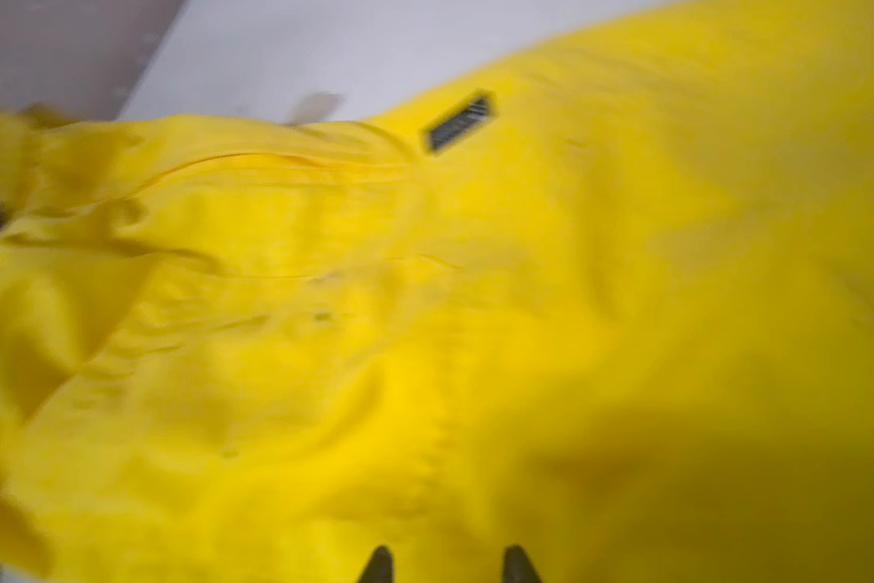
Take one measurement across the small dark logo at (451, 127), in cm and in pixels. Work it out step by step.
Actual size ~ 3.8 cm
Endpoints: (427, 144), (491, 101)
Apparent size = sqrt((491 - 427)**2 + (144 - 101)**2) = 77 px
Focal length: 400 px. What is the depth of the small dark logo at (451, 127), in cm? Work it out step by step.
Depth = focal length * actual size / apparent size = 400 * 3.8 / 77 = 19.7 cm
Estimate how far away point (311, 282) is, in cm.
18.6
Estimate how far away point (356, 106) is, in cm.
26.9
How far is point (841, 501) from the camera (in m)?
0.108
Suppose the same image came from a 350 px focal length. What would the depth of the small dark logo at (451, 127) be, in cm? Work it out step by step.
Depth = focal length * actual size / apparent size = 350 * 3.8 / 77 = 17.3 cm
